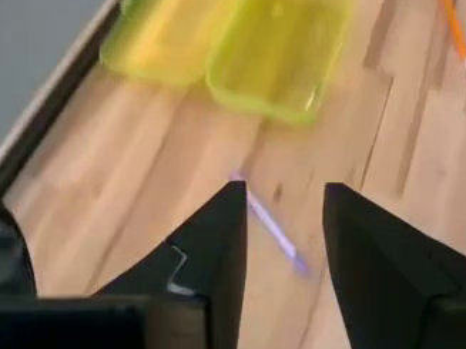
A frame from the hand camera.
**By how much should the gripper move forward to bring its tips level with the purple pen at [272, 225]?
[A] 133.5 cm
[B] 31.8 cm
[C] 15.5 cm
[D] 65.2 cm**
[B] 31.8 cm

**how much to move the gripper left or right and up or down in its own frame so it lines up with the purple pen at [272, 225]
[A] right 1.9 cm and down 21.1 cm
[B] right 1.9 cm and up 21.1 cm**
[A] right 1.9 cm and down 21.1 cm

